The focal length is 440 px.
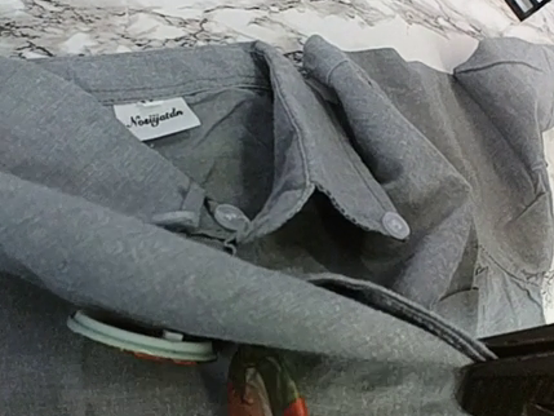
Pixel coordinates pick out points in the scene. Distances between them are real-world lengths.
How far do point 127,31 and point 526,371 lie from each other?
0.214 meters

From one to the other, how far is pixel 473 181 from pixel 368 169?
111 millimetres

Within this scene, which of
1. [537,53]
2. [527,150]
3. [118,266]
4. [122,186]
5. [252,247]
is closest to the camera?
[118,266]

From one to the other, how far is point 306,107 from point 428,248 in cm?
7.8

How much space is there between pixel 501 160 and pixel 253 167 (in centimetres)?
18.8

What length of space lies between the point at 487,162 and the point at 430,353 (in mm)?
222

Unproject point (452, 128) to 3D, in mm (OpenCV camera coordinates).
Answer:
(114, -53, 267)

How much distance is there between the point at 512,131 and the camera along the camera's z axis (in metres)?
0.271

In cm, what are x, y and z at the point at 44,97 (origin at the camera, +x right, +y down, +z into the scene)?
(-8.1, -3.9, 13.5)

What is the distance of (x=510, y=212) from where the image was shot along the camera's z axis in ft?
0.875

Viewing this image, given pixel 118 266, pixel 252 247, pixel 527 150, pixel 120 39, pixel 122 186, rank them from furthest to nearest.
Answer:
pixel 527 150 > pixel 120 39 > pixel 252 247 > pixel 122 186 > pixel 118 266

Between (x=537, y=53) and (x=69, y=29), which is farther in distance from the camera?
(x=537, y=53)

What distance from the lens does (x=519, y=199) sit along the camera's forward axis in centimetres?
26.8

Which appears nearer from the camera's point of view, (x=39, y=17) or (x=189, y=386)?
(x=189, y=386)

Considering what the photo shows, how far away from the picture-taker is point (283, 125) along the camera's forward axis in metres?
0.172

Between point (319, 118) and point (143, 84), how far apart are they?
7.8cm

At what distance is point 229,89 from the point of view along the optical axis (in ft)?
0.649

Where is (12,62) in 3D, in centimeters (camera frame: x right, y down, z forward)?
(-9.7, -5.4, 13.4)

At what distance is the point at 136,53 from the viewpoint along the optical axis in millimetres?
184

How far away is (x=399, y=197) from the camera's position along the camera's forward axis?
179 mm

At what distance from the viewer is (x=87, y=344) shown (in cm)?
13.9

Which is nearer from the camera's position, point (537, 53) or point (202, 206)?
point (202, 206)

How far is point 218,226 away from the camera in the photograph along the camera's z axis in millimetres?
150
